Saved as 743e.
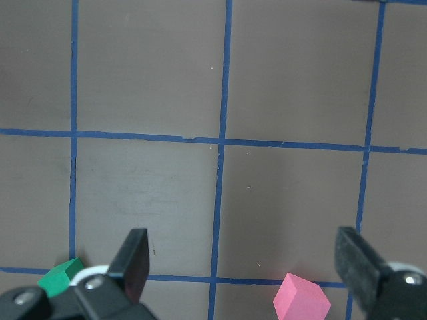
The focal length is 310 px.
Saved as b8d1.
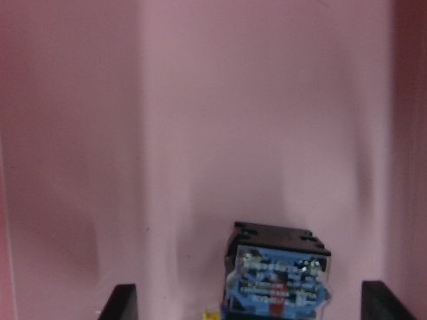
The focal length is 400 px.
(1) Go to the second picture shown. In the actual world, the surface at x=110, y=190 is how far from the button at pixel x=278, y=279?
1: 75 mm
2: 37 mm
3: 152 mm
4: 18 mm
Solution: 1
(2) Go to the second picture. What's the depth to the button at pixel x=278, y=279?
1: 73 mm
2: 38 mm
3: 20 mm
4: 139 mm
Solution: 4
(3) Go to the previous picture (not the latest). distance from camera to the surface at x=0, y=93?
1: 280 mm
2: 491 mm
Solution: 2
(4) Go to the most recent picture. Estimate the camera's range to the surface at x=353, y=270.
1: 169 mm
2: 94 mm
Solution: 1
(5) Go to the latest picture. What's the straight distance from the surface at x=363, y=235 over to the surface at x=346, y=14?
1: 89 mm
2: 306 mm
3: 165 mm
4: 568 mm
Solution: 1
